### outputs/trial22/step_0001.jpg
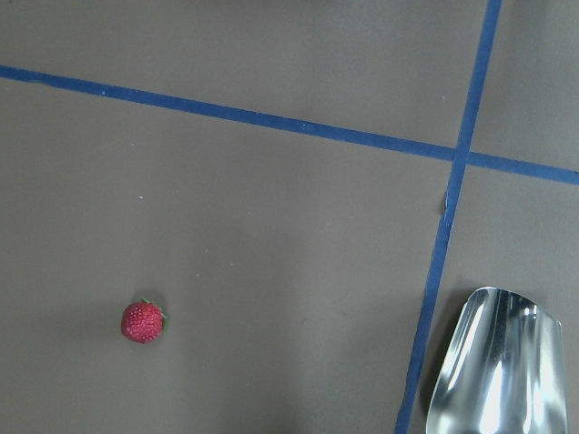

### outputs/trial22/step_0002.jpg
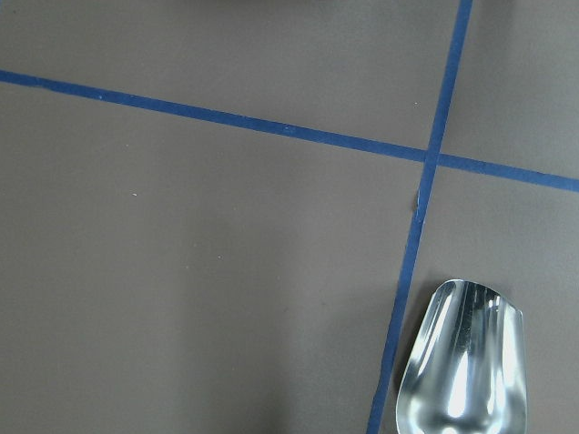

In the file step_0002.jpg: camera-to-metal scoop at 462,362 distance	328 mm
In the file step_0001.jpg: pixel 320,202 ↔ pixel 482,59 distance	162 mm
